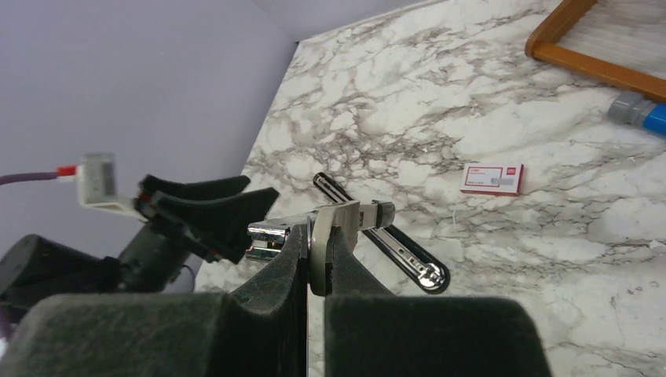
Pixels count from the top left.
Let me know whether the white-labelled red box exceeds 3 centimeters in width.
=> yes
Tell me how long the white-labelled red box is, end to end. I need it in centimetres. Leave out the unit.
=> 6.9
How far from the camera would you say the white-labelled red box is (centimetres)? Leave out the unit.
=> 42.8
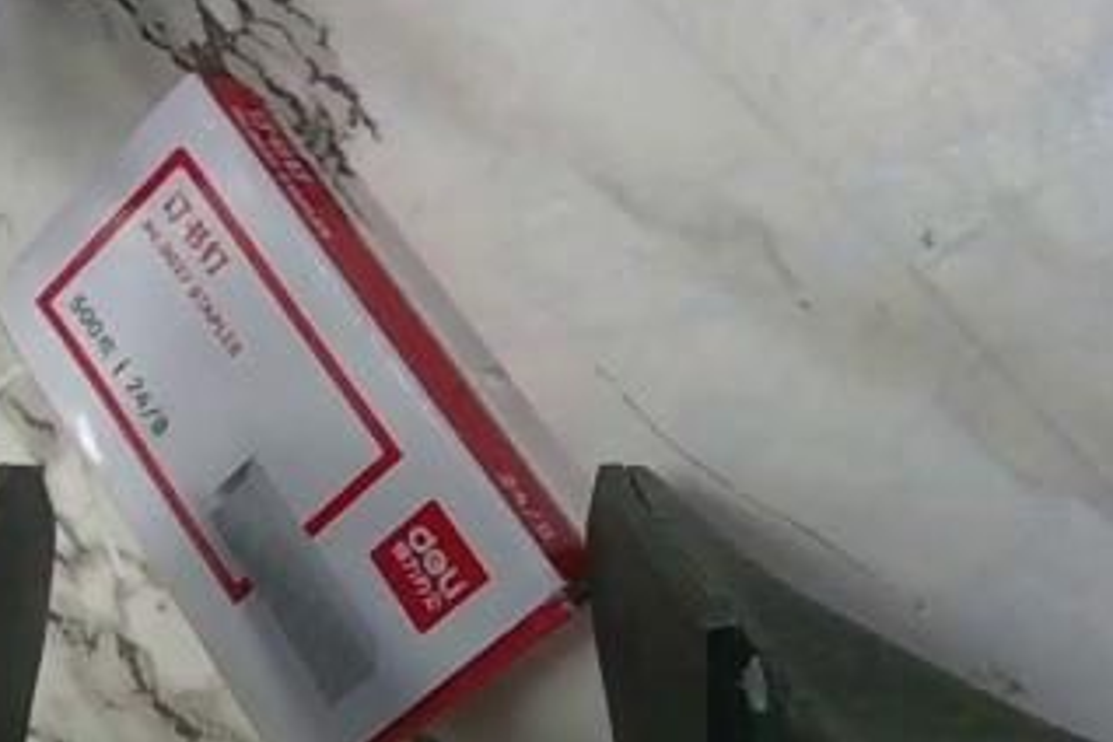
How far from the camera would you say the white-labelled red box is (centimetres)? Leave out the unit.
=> 16.2
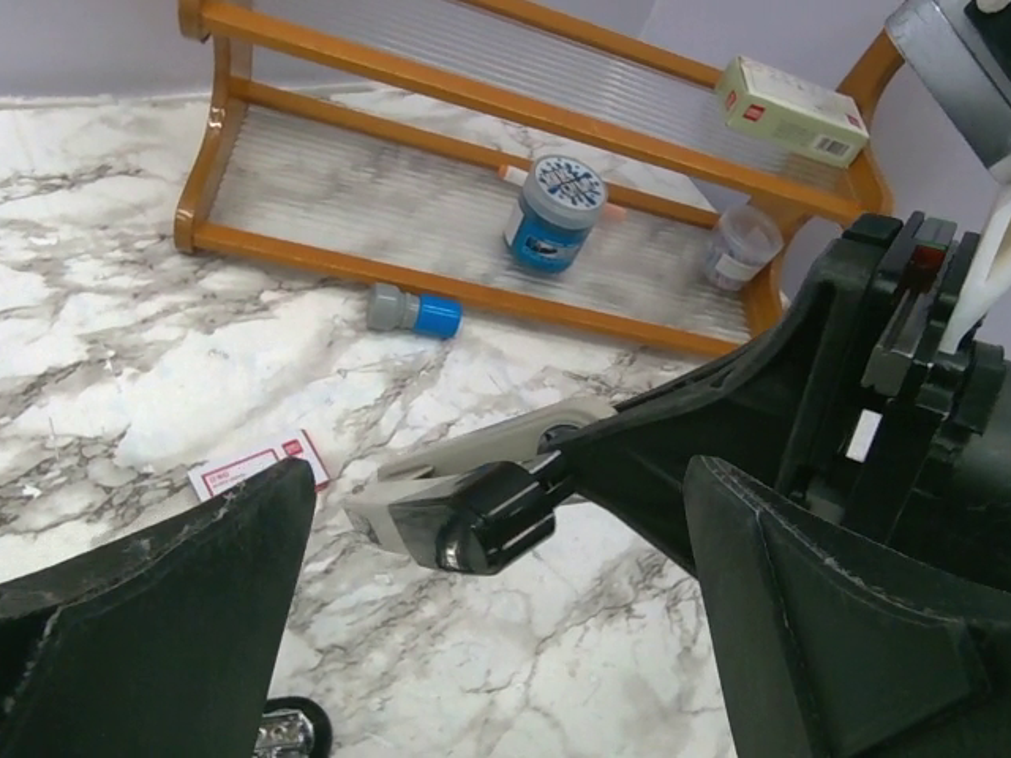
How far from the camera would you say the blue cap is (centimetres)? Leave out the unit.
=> 49.2
